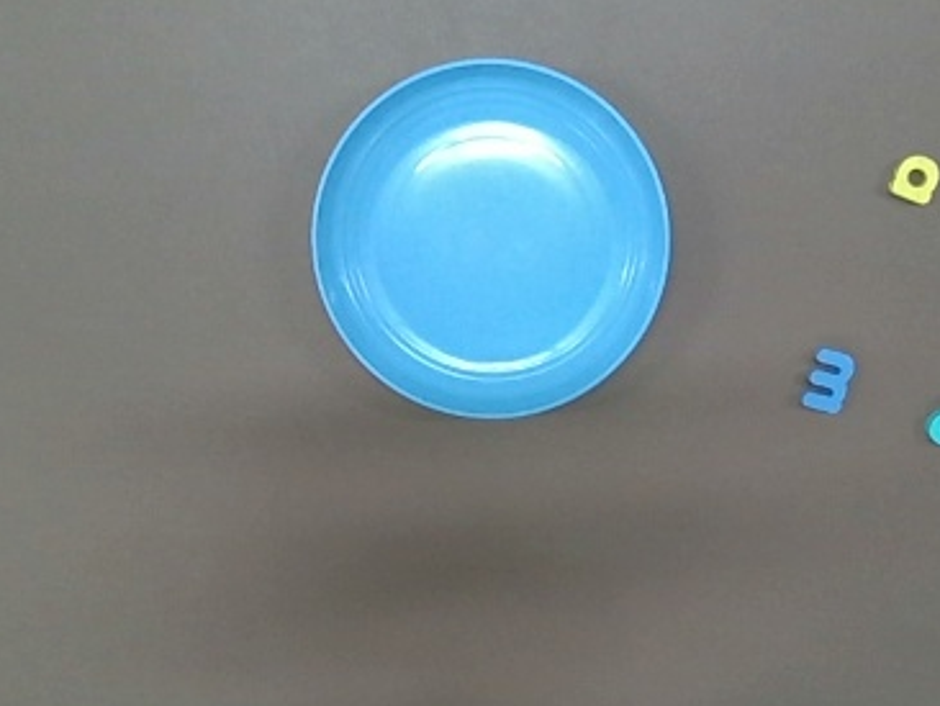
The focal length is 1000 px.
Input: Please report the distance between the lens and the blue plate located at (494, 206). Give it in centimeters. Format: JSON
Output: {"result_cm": 56.5}
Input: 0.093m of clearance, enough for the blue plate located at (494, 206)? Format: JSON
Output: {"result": false}
